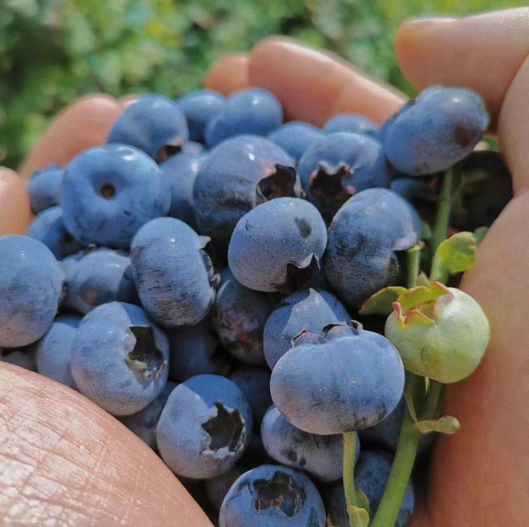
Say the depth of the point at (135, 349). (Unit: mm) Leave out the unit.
111
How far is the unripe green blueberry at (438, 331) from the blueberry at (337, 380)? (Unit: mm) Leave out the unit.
15
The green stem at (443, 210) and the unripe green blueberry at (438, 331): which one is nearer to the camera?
unripe green blueberry
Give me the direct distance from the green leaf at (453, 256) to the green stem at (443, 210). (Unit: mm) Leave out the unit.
13
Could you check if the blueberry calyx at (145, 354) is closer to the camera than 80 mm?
no
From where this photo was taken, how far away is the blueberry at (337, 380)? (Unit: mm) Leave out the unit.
95
